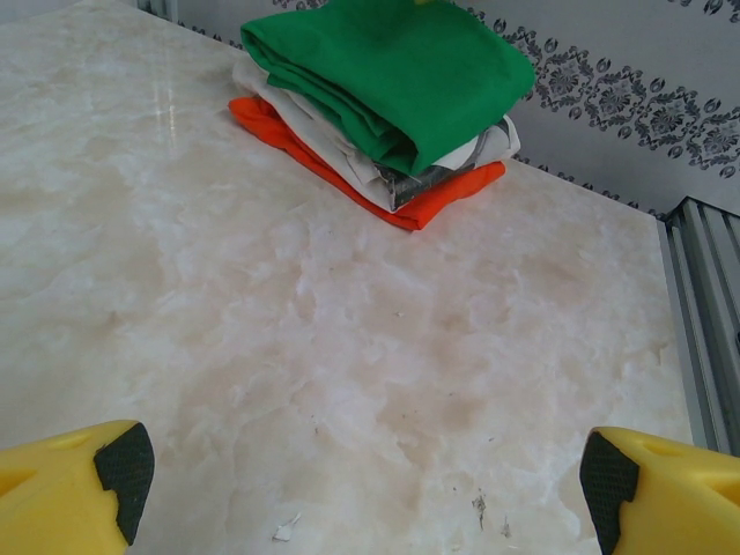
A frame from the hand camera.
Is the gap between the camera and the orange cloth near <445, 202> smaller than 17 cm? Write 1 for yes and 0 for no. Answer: 0
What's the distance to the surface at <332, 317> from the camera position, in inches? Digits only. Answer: 11.7
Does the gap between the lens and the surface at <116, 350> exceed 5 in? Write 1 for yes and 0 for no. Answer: 1
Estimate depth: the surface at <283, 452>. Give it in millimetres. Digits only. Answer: 232
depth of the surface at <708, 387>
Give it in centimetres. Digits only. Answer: 32.8
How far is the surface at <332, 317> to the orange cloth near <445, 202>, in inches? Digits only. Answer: 6.1
